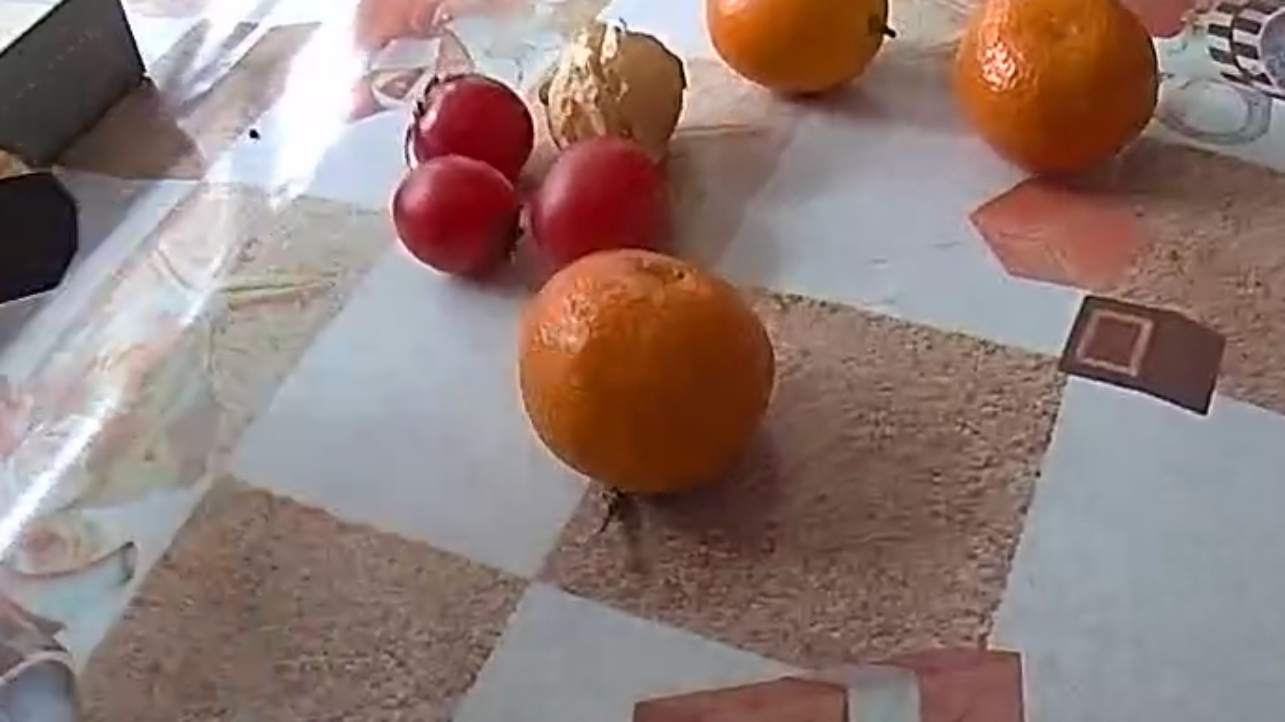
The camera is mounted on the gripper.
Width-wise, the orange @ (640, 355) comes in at 0.035m.
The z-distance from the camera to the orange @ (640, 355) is 0.146m.
